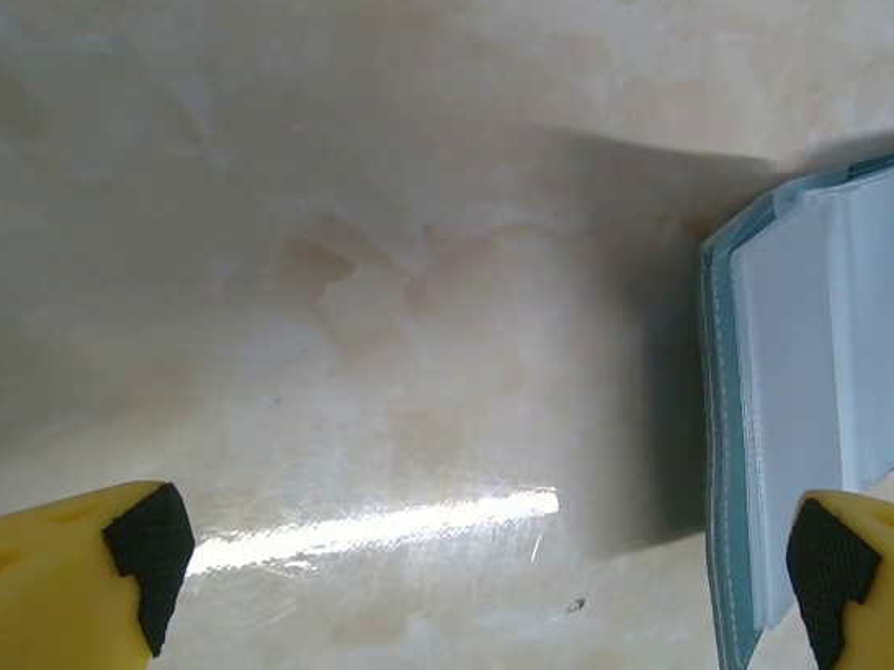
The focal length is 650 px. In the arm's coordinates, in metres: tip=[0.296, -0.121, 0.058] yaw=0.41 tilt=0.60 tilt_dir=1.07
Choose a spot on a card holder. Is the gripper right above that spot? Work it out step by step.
Card holder: at (839, 303)
Where the gripper would land: (380, 426)
Error right in the image ≈ 0.129 m
Error up in the image ≈ 0.020 m
Image right, in the arm's axes = (cos(yaw), sin(yaw)) = (cos(0.41), sin(0.41)) = (0.917, 0.399)
Image up, in the arm's axes = (-sin(yaw), cos(yaw)) = (-0.399, 0.917)
Move = error right × image right + error up × image up = 0.129 × (0.917, 0.399) + 0.020 × (-0.399, 0.917) = (0.110, 0.070) m
Target = tip + move = (0.296, -0.121) + (0.110, 0.070) = (0.406, -0.051) m
Length of the move = √(0.110² + 0.070²) = 0.130 m
Lined up (within 0.02 m)? 0.130 ≥ 0.02, so no
